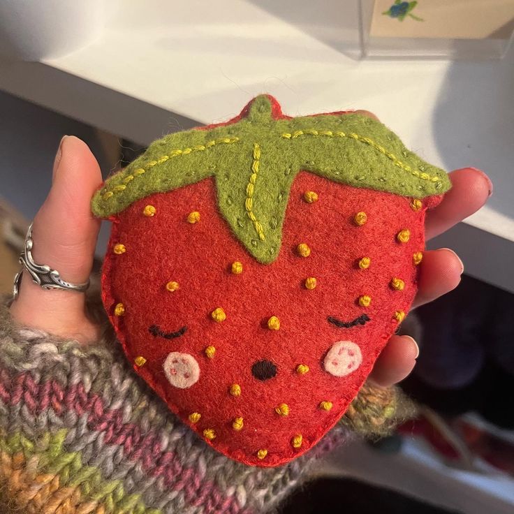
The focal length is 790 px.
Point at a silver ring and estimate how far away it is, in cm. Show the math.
Location: (42, 272)
Edges: (19, 257), (82, 292)
Span in the image = √((82 − 19)² + (292 − 257)²) = 72 px
Real span ≈ 2.2 cm
Distance = focal length × real span / span in the image = 790 × 2.2 / 72 = 24.1 cm
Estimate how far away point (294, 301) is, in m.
0.209
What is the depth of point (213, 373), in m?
0.212
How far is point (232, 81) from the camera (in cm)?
28.0
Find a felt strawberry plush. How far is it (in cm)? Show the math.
Location: (265, 271)
Edges: (187, 422), (346, 114)
Span in the image = √((346 − 187)² + (422 − 114)²) = 347 px
Real span ≈ 9.3 cm
Distance = focal length × real span / span in the image = 790 × 9.3 / 347 = 21.2 cm
